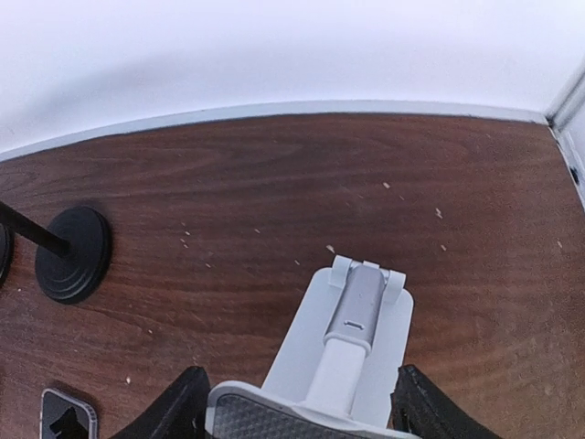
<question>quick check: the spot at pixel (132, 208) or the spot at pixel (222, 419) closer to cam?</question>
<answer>the spot at pixel (222, 419)</answer>
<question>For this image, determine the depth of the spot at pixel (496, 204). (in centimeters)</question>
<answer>28.4 cm</answer>
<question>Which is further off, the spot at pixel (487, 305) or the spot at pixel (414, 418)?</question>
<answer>the spot at pixel (487, 305)</answer>
